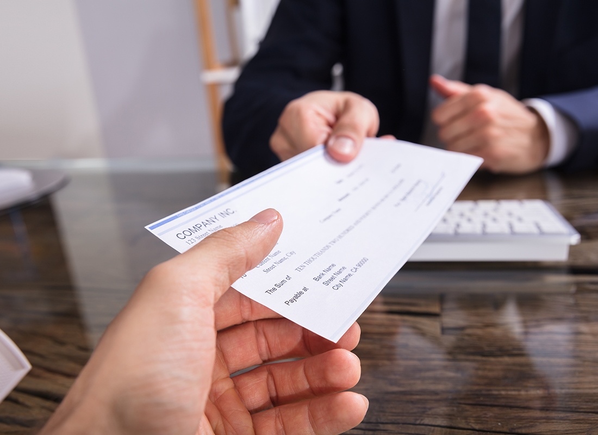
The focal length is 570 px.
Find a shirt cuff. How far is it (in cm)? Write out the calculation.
Pixel: (555, 131)
Edge pixels: (539, 98), (566, 157)
Apparent span = sqrt((566 - 539)**2 + (157 - 98)**2) = 65 px
Real span ~ 7.3 cm
Depth = focal length * real span / apparent span = 570 * 7.3 / 65 = 64.0 cm
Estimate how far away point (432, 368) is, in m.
0.327
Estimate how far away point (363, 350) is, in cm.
34.5
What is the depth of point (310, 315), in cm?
29.4
